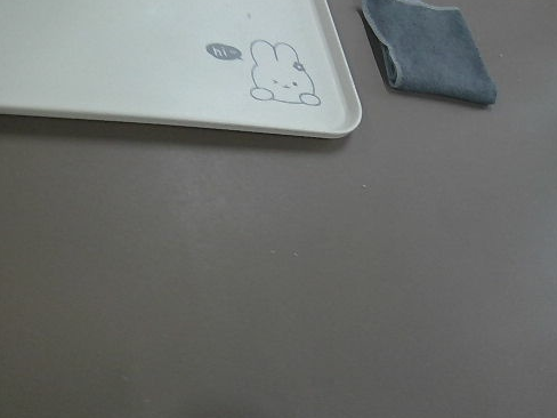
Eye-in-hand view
Does pixel 184,257 appear deeper in the image than pixel 115,398? Reply YES or NO.
YES
Depth to pixel 300,347, please. (in cm) Number only.
31.6
the depth at pixel 88,372 (cm)? Number only.
26.6
In this picture, how far from the camera is pixel 516,69 (cm)? Number only.
57.1
how far is it pixel 88,372 to pixel 516,69
(in cm) Number only.
52.1
is pixel 440,287 closer than 90 cm to the camera
Reply YES or NO.
YES
Range to pixel 139,125 (cm)? Number only.
35.0
